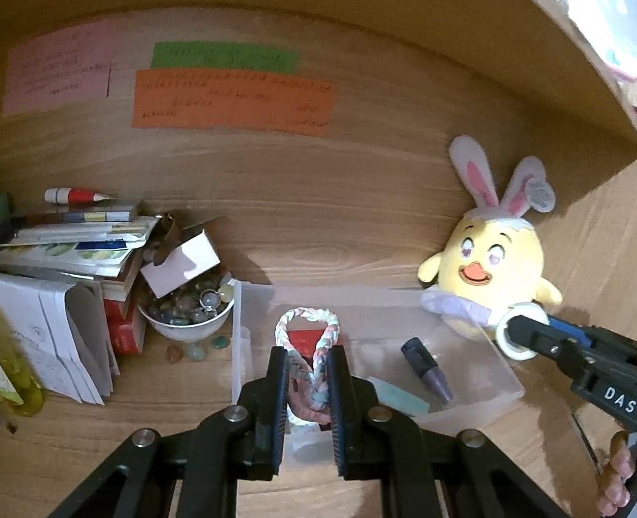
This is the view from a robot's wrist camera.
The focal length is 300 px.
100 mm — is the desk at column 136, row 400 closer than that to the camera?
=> Nope
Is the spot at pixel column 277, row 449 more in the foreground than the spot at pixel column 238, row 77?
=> Yep
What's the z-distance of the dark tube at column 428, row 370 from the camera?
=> The distance from the camera to the dark tube at column 428, row 370 comes out to 298 mm.
